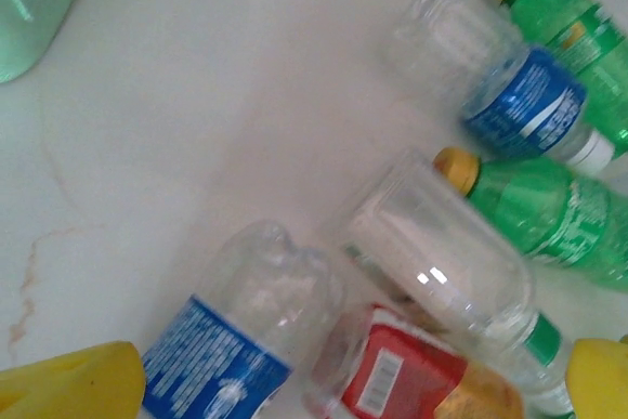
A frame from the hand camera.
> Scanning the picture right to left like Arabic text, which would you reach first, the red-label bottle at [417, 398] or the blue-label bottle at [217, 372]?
the red-label bottle
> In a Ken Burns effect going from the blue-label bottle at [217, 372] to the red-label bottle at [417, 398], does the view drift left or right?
right
